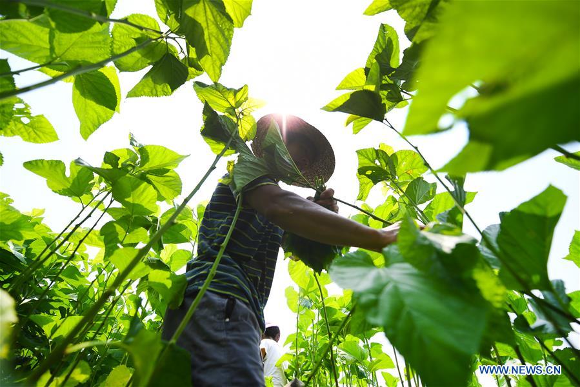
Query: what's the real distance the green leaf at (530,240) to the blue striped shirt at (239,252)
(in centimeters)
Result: The distance is about 90.0 cm.
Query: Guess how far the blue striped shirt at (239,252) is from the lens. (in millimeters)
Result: 1295 mm or so.
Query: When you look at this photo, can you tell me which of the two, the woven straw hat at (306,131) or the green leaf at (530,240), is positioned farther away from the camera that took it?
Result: The woven straw hat is the more distant one.
